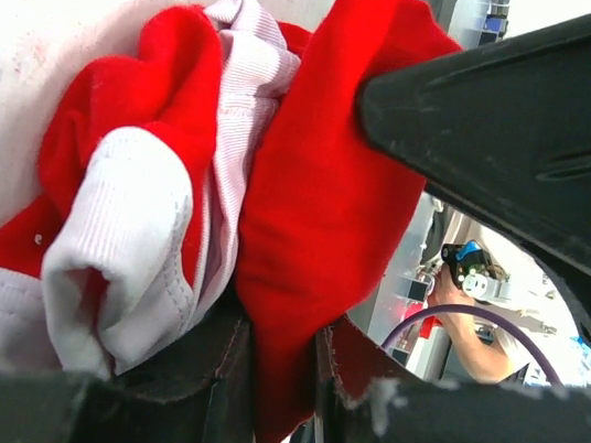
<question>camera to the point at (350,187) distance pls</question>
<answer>Roughly 0.099 m</answer>
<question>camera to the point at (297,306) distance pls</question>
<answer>Roughly 0.102 m</answer>
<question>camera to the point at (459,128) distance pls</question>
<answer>Roughly 0.089 m</answer>
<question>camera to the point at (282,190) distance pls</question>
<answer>Roughly 0.097 m</answer>
